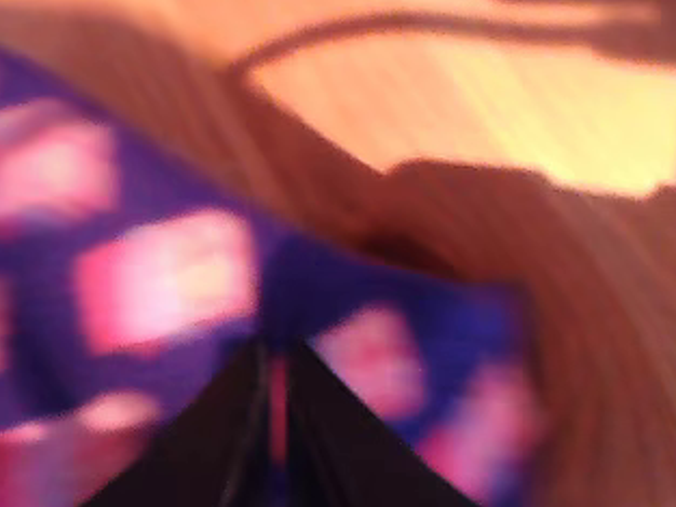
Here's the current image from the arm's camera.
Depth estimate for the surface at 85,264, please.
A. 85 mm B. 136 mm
B

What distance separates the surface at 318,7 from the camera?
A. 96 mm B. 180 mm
B

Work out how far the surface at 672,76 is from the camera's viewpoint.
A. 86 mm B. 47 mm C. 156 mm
C

